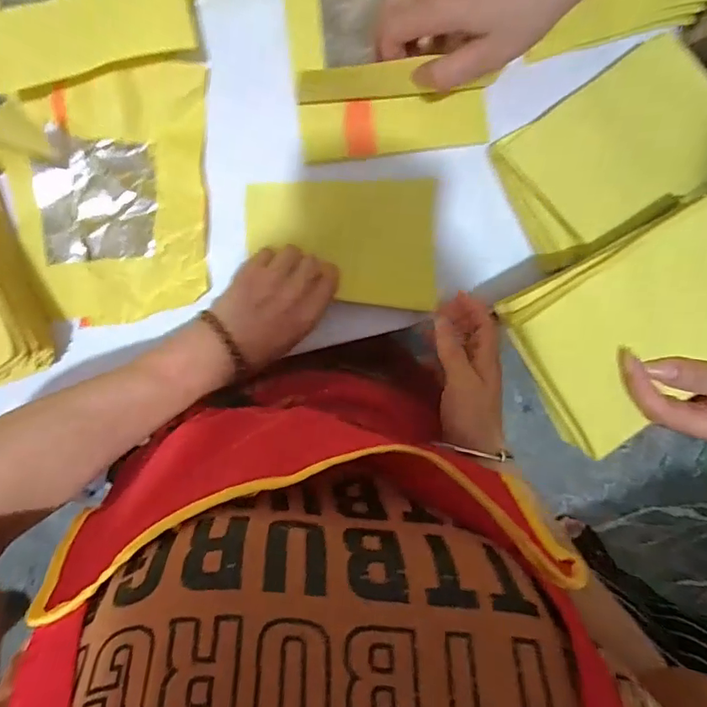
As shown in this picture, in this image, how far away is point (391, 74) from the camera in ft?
1.31

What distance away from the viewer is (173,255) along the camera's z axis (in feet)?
1.38

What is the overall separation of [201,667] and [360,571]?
5.9 cm

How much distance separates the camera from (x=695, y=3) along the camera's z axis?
18.86 inches

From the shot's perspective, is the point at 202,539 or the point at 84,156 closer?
the point at 202,539

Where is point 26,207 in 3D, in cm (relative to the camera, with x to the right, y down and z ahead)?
(-28.0, -12.4, 41.7)

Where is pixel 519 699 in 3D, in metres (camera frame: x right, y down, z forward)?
(0.050, 0.106, 0.162)

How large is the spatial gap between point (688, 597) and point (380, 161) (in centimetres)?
162.1

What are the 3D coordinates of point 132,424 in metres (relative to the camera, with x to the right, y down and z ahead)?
(-0.148, 0.047, 0.328)

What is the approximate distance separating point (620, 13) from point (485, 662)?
527mm

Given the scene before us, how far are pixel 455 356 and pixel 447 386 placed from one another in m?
0.02

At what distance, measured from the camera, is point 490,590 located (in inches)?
7.23

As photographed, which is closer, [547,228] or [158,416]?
[158,416]

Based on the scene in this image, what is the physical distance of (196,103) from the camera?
1.426 feet

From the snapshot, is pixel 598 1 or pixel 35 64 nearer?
pixel 35 64

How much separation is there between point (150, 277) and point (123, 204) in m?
0.07

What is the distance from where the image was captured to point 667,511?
148.2cm

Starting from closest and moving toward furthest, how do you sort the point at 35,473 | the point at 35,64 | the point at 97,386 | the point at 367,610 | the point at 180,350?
1. the point at 367,610
2. the point at 35,473
3. the point at 97,386
4. the point at 180,350
5. the point at 35,64

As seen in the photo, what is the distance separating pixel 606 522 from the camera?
4.851 ft

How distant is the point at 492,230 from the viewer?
1.530 feet

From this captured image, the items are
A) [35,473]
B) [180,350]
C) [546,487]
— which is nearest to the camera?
[35,473]

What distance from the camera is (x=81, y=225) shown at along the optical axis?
42.2 cm

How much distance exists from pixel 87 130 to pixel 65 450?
28.0 cm
